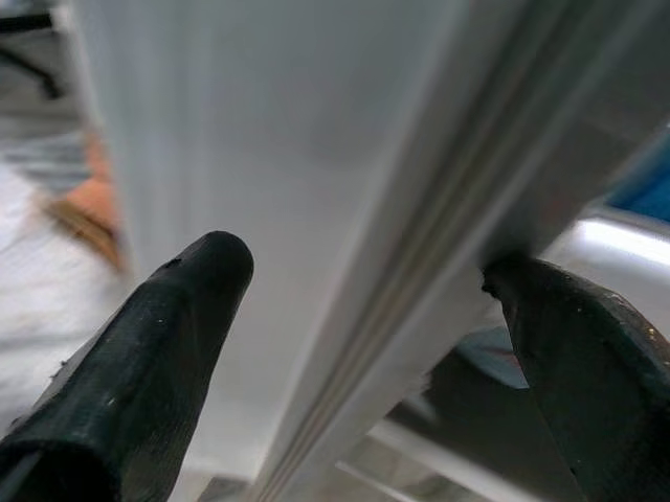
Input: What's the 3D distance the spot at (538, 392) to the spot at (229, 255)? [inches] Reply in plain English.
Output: Between the spot at (538, 392) and the spot at (229, 255), the distance is 2.6 inches.
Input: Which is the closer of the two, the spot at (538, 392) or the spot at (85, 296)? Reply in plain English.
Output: Comparing how far the spot at (538, 392) and the spot at (85, 296) are from the camera, the nearer is the spot at (538, 392).
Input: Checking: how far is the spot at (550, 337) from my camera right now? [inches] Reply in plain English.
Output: The spot at (550, 337) is at a depth of 3.2 inches.
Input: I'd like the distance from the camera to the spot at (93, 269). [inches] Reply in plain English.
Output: The depth of the spot at (93, 269) is 34.7 inches.
